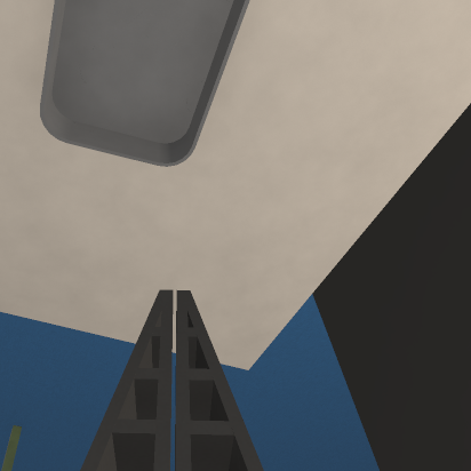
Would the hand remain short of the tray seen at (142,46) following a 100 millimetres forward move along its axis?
yep
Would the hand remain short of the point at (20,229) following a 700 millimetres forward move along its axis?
nope
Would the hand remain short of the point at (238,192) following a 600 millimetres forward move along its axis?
nope
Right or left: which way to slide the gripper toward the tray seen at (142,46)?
left
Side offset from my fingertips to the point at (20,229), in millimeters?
175 to the left
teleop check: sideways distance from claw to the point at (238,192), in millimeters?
66 to the right
